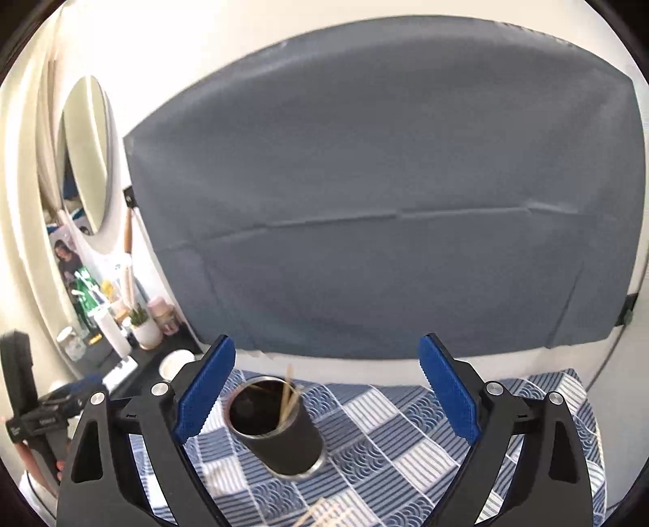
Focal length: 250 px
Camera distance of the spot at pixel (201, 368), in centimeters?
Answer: The camera is 8.2 cm from the spot at pixel (201, 368).
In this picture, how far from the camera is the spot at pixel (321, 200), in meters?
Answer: I'd say 0.367 m.
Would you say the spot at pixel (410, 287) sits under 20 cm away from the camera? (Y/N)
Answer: N
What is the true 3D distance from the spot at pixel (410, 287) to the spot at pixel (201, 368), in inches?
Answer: That's roughly 14.4 in.
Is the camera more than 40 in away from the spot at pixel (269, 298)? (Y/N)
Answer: N
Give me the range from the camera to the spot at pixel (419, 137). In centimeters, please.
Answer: The spot at pixel (419, 137) sits about 28.6 cm away.
